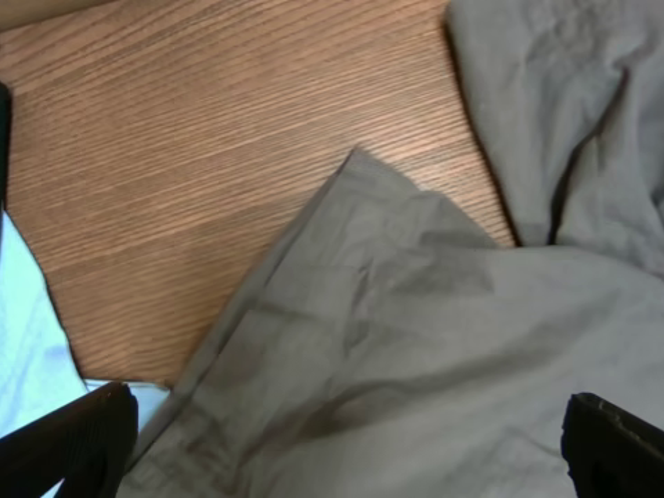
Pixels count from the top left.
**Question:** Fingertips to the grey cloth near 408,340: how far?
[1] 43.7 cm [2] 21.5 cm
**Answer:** 2

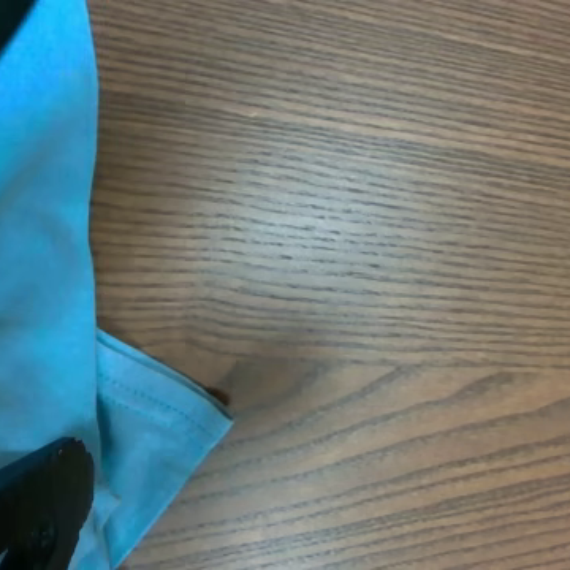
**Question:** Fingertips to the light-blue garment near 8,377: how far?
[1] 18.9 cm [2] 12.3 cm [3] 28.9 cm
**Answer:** 2

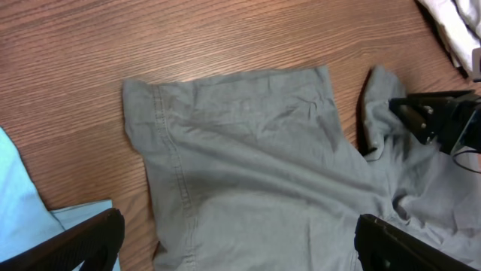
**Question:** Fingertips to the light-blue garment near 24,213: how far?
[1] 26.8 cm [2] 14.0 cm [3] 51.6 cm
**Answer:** 1

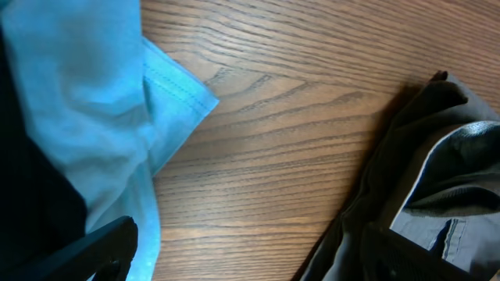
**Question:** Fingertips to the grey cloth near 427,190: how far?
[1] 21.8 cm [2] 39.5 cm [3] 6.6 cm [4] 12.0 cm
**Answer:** 1

